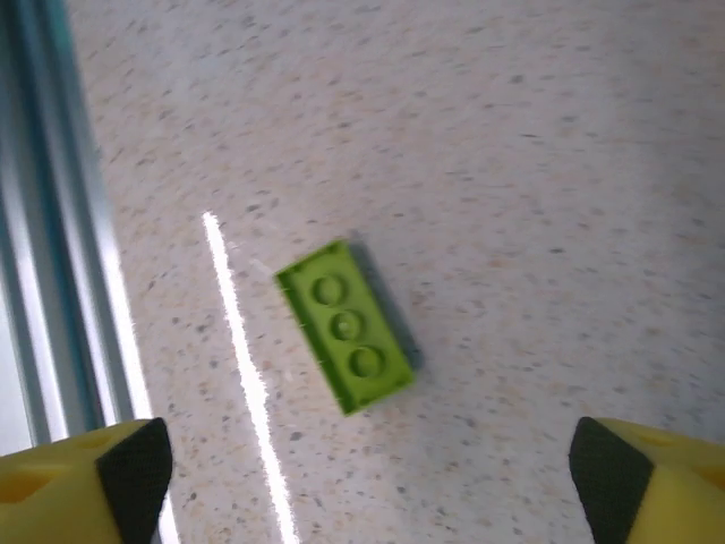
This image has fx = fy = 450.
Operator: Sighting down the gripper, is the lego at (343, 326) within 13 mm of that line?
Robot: no
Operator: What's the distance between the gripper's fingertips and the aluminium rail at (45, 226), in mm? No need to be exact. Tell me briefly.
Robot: The separation between the fingertips and the aluminium rail at (45, 226) measures 206 mm.
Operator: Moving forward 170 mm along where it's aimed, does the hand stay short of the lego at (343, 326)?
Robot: no
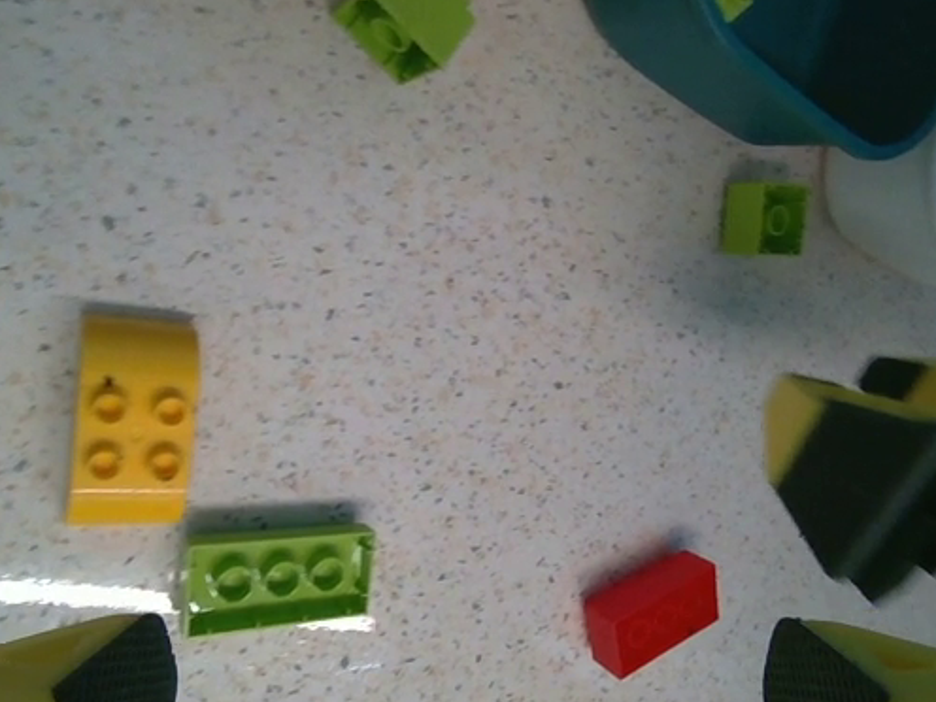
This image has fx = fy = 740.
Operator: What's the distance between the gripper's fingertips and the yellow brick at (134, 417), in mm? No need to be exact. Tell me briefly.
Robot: The separation between the fingertips and the yellow brick at (134, 417) measures 147 mm.
